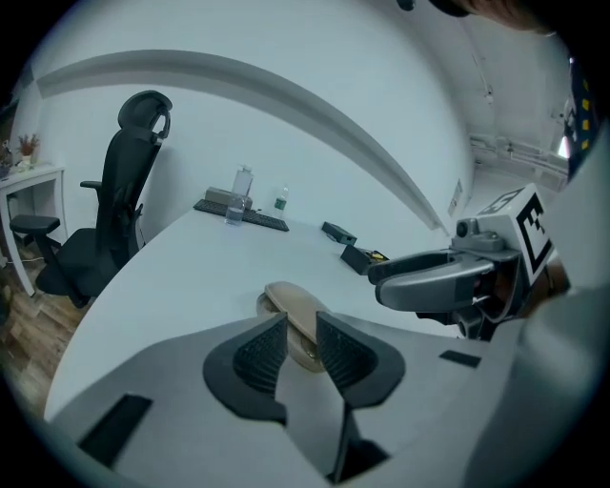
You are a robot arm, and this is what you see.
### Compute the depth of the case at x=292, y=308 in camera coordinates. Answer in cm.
17.3cm

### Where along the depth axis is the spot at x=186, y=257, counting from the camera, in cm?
26.0cm

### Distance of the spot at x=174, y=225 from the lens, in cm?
34.1cm

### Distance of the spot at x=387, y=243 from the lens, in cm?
147.5cm

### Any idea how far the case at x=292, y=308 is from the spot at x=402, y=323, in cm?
37.9cm

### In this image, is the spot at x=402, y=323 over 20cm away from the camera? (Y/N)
Y

